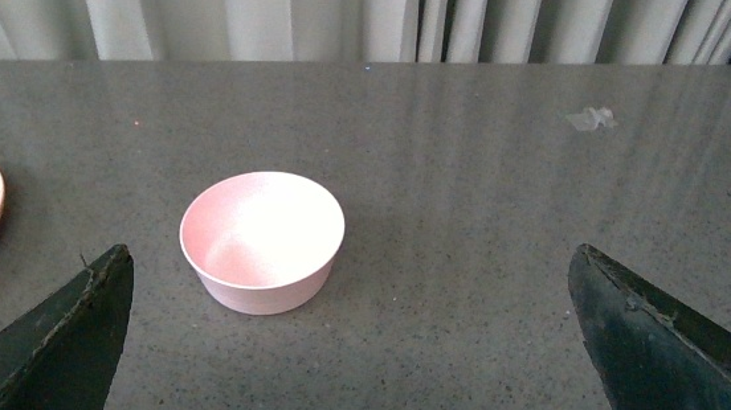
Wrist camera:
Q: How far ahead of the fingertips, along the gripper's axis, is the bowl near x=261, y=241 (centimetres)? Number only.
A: 25.9
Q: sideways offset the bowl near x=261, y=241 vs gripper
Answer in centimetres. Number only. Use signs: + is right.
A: -4.7
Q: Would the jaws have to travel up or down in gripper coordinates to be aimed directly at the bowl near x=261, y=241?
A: down
